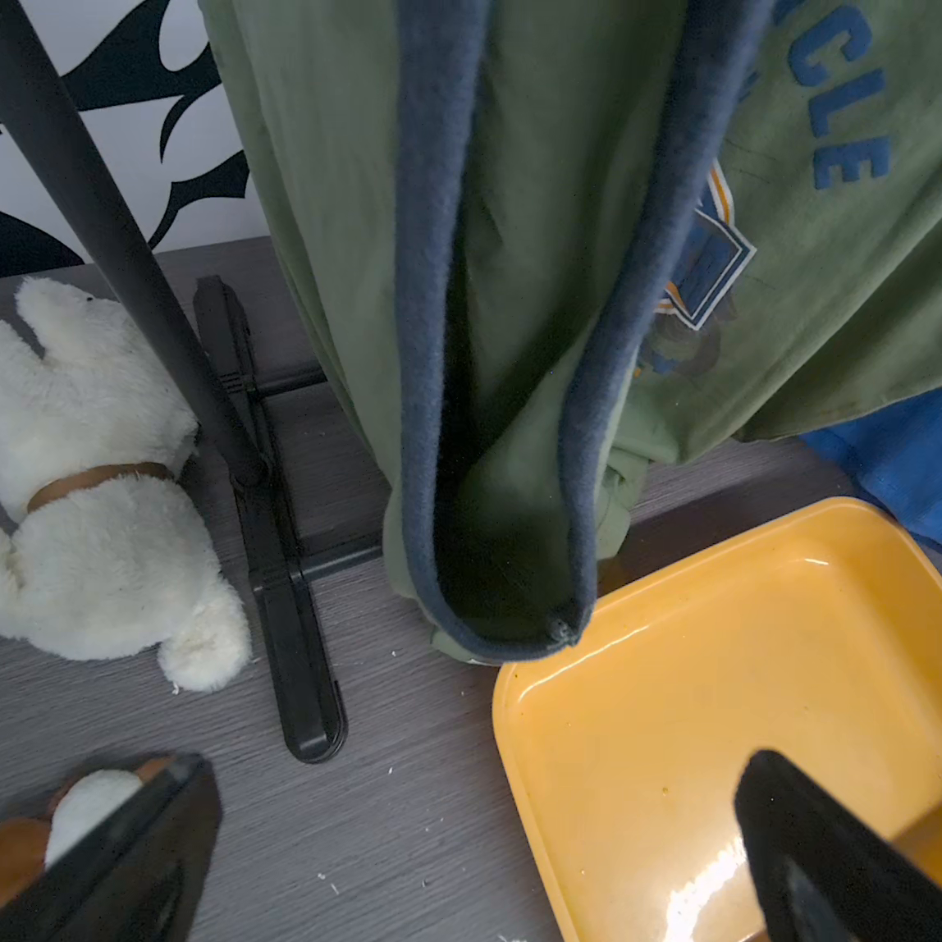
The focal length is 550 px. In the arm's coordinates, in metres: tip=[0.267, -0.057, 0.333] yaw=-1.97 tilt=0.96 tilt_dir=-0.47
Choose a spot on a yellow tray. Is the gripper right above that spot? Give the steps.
Yellow tray: at (806, 644)
Spot straight below the gripper: (426, 787)
Offset right in the image ≈ 0.301 m
Offset up in the image ≈ 0.093 m
Image right, in the arm's axes = (cos(yaw), sin(yaw)) = (cos(-1.97), sin(-1.97)) = (-0.389, -0.921)
Image up, in the arm's axes = (-sin(yaw), cos(yaw)) = (0.921, -0.389)
Move = offset right × image right + offset up × image up = 0.301 × (-0.389, -0.921) + 0.093 × (0.921, -0.389) = (-0.031, -0.313) m
New position = tip + move = (0.267, -0.057) + (-0.031, -0.313) = (0.236, -0.370) m
Length of the move = √((-0.031)² + (-0.313)²) = 0.315 m
Lined up (within 0.02 m)? 0.315 ≥ 0.02, so no
